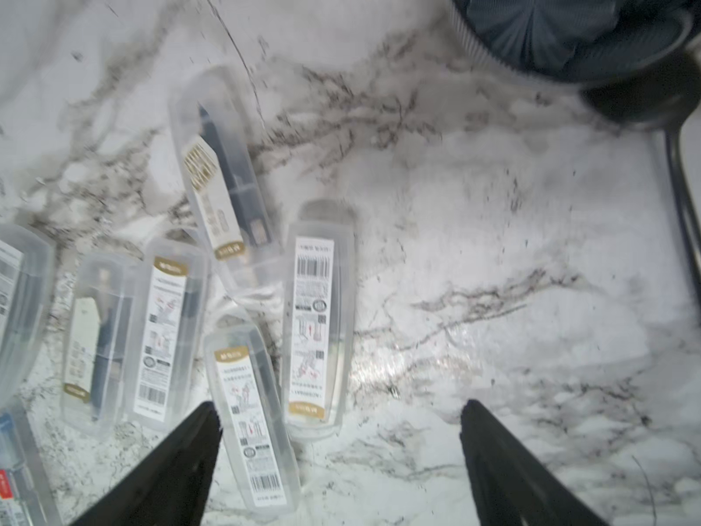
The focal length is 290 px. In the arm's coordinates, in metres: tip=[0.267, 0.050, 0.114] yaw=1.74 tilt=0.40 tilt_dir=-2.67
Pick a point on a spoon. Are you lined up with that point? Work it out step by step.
Spoon: pixel (652, 101)
Spot straight below the gripper: (360, 320)
Gap right in the image ≈ 0.143 m
Gap up in the image ≈ 0.118 m
Image right, in the arm's axes = (cos(yaw), sin(yaw)) = (cos(1.74), sin(1.74)) = (-0.168, 0.986)
Image up, in the arm's axes = (-sin(yaw), cos(yaw)) = (-0.986, -0.168)
Move = gap right × image right + gap up × image up = 0.143 × (-0.168, 0.986) + 0.118 × (-0.986, -0.168) = (-0.140, 0.121) m
Goal = tip + move = (0.267, 0.050) + (-0.140, 0.121) = (0.127, 0.171) m
Length of the move = √((-0.140)² + 0.121²) = 0.185 m
Lined up (within 0.02 m)? 0.185 ≥ 0.02, so no
